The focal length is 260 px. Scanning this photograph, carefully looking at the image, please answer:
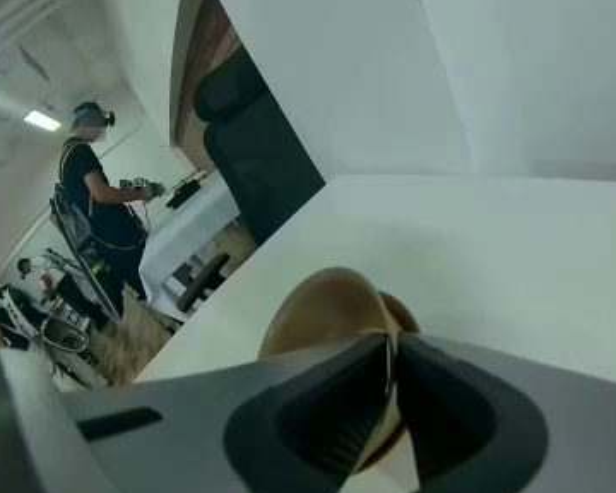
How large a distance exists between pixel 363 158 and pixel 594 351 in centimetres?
40.3

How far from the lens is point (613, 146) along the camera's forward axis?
7.21 inches

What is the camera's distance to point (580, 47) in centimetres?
14.3

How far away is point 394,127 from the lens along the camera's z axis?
1.009ft

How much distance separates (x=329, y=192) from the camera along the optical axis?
0.461 metres

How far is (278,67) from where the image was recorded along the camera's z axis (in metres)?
0.422

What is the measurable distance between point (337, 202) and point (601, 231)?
1.148ft

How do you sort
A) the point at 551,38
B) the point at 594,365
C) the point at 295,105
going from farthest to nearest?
1. the point at 295,105
2. the point at 551,38
3. the point at 594,365

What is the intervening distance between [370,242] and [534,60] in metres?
0.352

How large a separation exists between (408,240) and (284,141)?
585mm

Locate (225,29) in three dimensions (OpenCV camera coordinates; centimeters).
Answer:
(-37.6, -79.6, 81.9)

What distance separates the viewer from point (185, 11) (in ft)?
2.397

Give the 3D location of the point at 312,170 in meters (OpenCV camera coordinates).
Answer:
(0.007, -0.217, 0.731)

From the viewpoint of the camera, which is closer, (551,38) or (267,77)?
(551,38)

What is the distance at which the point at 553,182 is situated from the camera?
175 mm

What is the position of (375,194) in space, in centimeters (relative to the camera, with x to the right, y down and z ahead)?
(9.7, -7.6, 36.4)

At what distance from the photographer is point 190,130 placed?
2.655 meters

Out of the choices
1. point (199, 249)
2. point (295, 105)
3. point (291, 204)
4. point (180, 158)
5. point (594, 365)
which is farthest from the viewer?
point (180, 158)

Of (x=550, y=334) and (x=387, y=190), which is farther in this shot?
(x=387, y=190)

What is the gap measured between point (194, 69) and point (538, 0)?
169.6 centimetres

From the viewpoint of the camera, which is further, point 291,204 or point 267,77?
point 291,204

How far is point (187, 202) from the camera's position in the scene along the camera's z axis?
1582 mm

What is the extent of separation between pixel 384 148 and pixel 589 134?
12.90 inches
